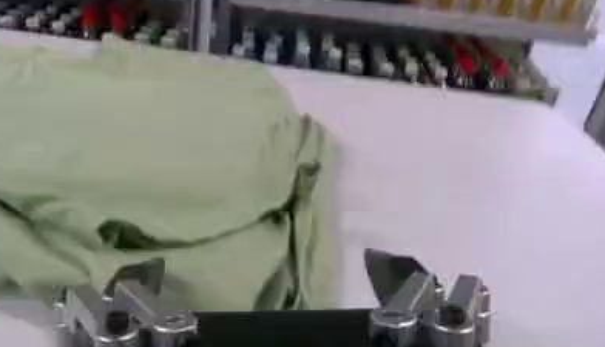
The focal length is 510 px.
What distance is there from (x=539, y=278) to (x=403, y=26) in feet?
4.108

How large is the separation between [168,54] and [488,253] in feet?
1.290

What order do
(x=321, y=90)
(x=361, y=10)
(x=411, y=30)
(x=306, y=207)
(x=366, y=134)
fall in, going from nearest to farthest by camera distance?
(x=306, y=207), (x=366, y=134), (x=321, y=90), (x=361, y=10), (x=411, y=30)

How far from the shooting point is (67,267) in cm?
25.2

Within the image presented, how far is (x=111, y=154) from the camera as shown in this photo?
0.367 metres

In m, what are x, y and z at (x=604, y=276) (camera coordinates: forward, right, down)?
(0.340, 0.189, 0.065)

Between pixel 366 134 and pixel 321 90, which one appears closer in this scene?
pixel 366 134

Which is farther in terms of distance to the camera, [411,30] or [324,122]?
[411,30]

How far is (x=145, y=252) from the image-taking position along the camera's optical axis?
28.1 cm

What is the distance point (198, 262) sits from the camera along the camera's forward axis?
279 millimetres

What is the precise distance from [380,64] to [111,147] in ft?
3.447

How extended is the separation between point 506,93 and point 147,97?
111.8 centimetres

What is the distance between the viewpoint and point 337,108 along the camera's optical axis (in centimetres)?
50.6

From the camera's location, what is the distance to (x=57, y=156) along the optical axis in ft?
1.159

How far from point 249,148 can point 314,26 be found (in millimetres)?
1123

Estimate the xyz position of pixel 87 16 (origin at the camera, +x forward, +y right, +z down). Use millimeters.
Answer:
(1264, -558, -407)

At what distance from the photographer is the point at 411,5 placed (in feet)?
4.121

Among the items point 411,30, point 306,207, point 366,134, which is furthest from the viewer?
point 411,30

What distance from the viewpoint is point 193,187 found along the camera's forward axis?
1.138ft

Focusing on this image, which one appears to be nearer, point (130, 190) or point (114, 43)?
point (130, 190)

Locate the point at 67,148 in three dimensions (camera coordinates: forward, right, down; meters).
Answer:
(0.364, -0.175, -0.018)

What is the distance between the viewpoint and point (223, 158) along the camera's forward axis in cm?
38.7

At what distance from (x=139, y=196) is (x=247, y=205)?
0.233 feet
